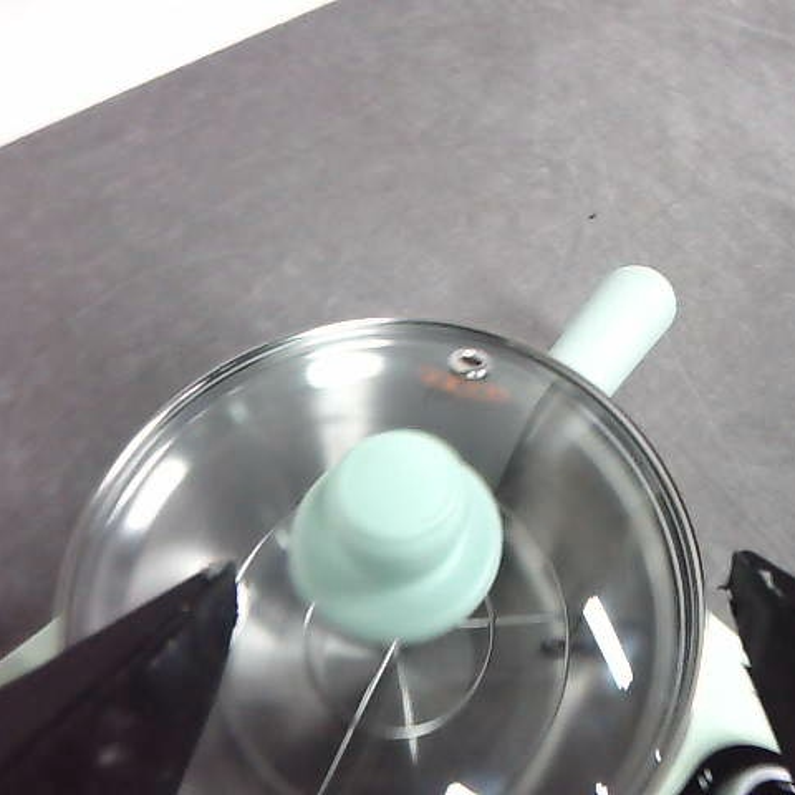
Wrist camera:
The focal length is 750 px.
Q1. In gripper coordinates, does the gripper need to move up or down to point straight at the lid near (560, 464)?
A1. down

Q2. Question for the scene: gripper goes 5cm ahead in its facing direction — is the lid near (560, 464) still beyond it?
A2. yep

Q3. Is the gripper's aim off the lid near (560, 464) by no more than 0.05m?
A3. yep

